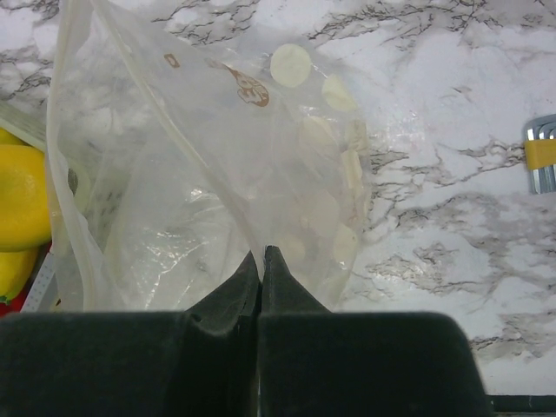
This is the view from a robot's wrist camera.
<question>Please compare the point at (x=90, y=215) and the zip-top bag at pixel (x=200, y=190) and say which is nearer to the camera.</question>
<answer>point at (x=90, y=215)</answer>
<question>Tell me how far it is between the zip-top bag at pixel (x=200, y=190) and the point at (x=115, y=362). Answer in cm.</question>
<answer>29.7</answer>
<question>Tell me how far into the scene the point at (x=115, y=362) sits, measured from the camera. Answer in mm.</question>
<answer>31</answer>
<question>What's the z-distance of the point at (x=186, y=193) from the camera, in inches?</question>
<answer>12.7</answer>
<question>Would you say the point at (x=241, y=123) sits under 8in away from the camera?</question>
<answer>no</answer>
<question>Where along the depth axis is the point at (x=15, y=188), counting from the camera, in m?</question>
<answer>0.214</answer>
